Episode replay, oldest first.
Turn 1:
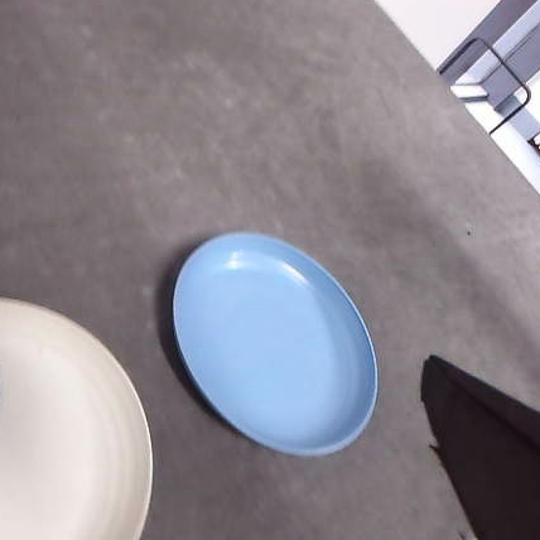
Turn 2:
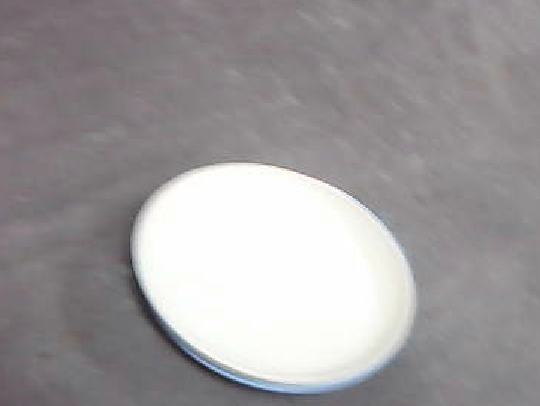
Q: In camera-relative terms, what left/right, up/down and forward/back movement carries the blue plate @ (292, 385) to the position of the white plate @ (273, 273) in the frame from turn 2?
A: 2.1 centimetres to the left / 7.5 centimetres up / 6.5 centimetres forward
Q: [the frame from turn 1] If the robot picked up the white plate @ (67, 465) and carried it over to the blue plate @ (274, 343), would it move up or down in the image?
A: up
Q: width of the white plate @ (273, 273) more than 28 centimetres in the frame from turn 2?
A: no
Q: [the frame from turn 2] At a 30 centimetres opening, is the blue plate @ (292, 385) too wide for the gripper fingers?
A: no
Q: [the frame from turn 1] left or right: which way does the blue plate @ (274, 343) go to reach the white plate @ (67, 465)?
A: left
